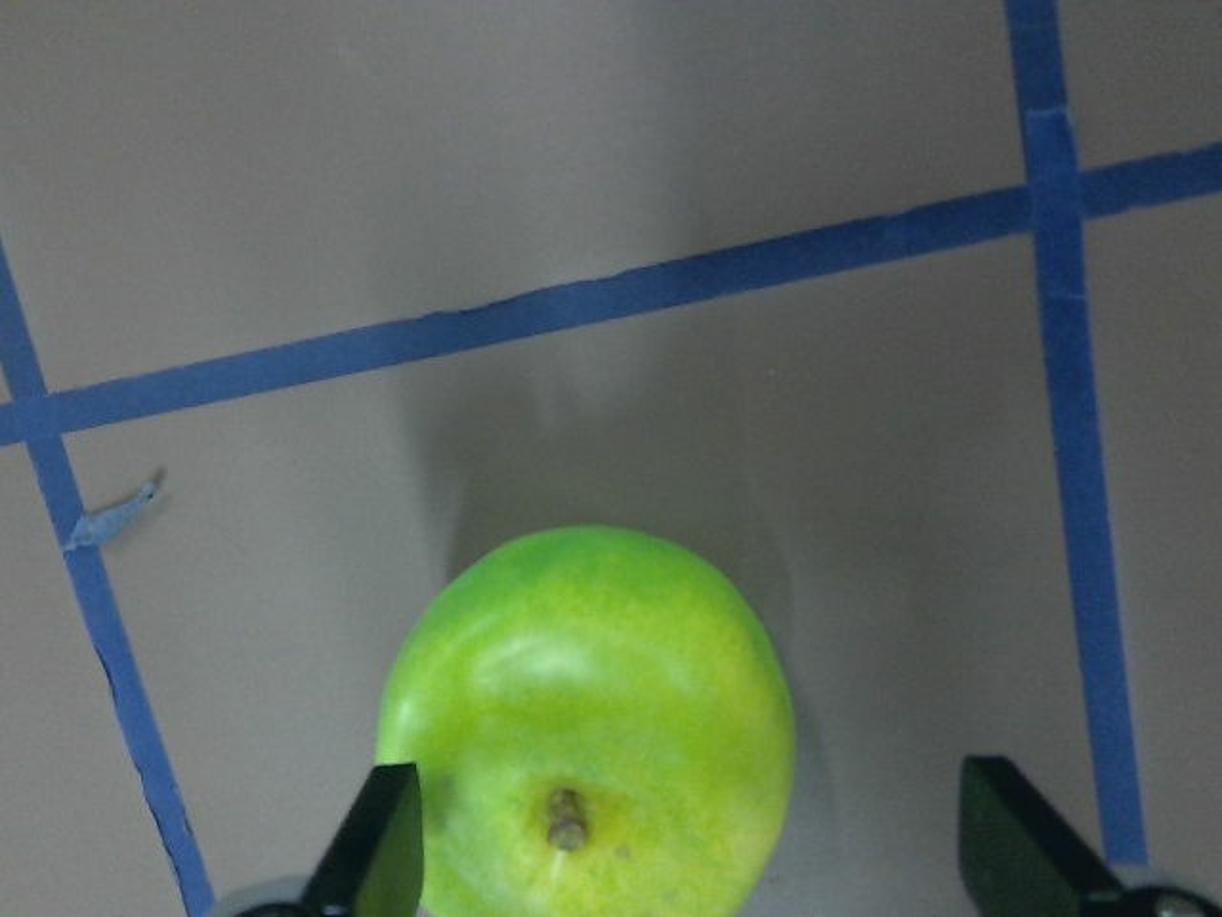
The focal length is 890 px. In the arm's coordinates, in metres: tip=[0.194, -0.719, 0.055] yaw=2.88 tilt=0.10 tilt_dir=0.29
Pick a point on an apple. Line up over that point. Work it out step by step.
Apple: at (587, 705)
Where the gripper would land: (684, 779)
Gap right in the image ≈ -0.017 m
Gap up in the image ≈ 0.015 m
Image right, in the arm's axes = (cos(yaw), sin(yaw)) = (cos(2.88), sin(2.88)) = (-0.966, 0.259)
Image up, in the arm's axes = (-sin(yaw), cos(yaw)) = (-0.259, -0.966)
Move = gap right × image right + gap up × image up = -0.017 × (-0.966, 0.259) + 0.015 × (-0.259, -0.966) = (0.013, -0.019) m
New position = tip + move = (0.194, -0.719) + (0.013, -0.019) = (0.207, -0.738) m
Length of the move = √(0.013² + (-0.019)²) = 0.023 m
Already lined up (within 0.02 m)? 0.023 ≥ 0.02, so no
